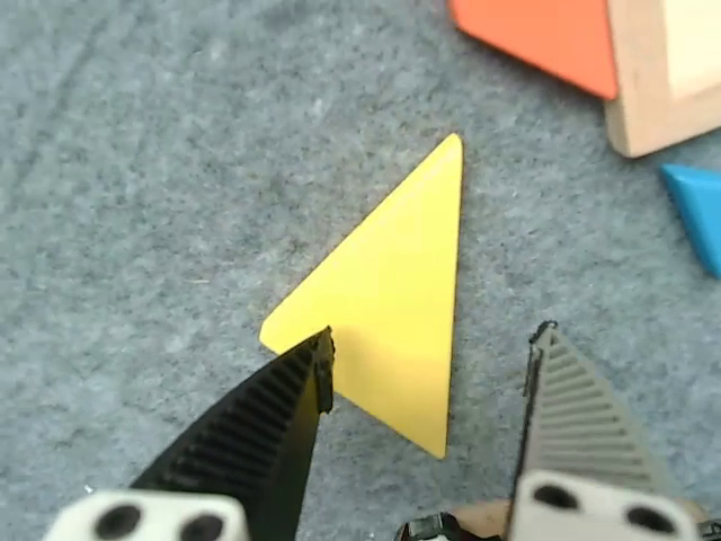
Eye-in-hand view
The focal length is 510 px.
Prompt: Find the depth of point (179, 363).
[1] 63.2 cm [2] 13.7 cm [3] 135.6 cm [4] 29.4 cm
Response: 2

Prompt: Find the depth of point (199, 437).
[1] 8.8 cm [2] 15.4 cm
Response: 1

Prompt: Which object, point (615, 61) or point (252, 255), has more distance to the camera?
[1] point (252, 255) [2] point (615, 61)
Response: 1

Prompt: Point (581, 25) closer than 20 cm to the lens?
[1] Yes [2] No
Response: 1

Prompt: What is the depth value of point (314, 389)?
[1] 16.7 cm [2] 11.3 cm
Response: 2

